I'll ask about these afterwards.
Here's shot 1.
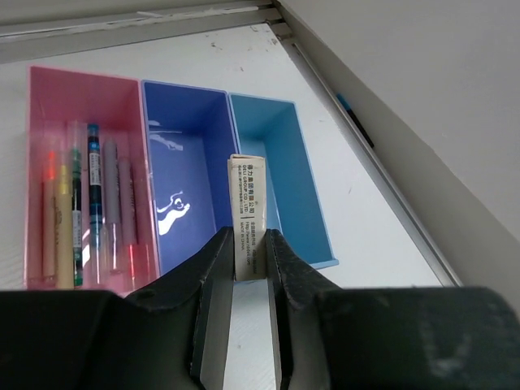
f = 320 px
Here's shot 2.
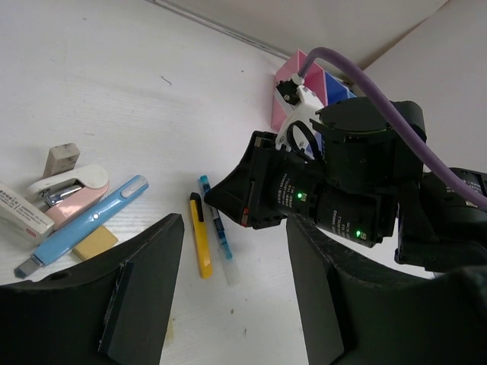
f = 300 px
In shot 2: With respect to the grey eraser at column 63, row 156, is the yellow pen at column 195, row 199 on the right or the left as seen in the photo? right
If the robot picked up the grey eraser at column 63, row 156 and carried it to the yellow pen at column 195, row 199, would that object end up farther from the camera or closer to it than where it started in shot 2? farther
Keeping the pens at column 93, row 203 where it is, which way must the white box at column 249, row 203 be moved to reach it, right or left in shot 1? left
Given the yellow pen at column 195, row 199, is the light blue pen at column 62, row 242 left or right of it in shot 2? left
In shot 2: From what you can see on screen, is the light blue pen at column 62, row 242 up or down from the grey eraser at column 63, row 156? down
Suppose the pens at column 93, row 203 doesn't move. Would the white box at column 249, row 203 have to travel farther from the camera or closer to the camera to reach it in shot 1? farther
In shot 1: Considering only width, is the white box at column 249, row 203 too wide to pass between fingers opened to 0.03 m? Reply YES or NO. NO
